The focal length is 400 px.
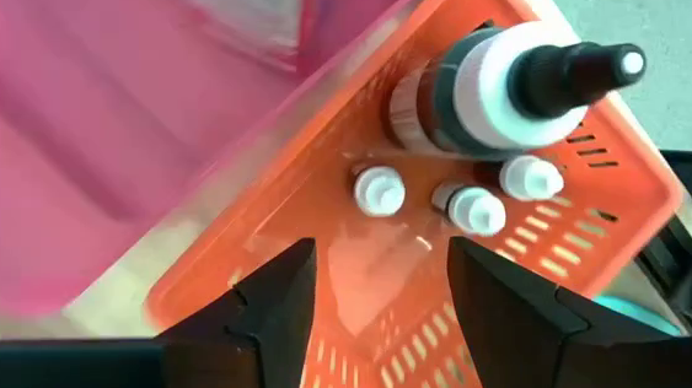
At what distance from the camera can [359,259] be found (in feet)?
0.611

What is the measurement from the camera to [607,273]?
0.453 feet

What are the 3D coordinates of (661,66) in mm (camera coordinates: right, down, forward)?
(855, -344, 1053)

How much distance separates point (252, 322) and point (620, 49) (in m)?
0.073

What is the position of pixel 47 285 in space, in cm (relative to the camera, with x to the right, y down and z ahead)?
(-13.0, 4.0, 17.6)

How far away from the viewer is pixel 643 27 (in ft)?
3.408

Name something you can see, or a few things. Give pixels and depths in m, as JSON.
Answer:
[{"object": "dark-capped bottle", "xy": [509, 89], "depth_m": 0.084}, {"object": "orange basket", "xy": [540, 236], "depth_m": 0.172}]

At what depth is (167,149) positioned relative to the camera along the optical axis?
6.83 inches

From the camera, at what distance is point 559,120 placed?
84 millimetres

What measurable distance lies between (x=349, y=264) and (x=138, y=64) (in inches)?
4.94

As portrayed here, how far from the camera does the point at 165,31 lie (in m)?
0.167

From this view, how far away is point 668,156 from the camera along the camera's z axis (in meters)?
0.229

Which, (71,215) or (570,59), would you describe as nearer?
(570,59)

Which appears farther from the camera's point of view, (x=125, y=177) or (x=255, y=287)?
(x=125, y=177)

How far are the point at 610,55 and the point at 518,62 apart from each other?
0.067ft

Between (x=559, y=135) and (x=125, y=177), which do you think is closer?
(x=559, y=135)

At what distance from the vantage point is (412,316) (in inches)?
7.55

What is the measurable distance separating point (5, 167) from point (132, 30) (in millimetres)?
78
